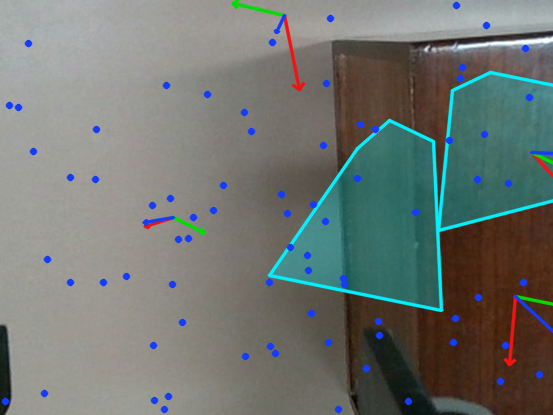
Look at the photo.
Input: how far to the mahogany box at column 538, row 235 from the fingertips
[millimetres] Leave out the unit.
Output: 260
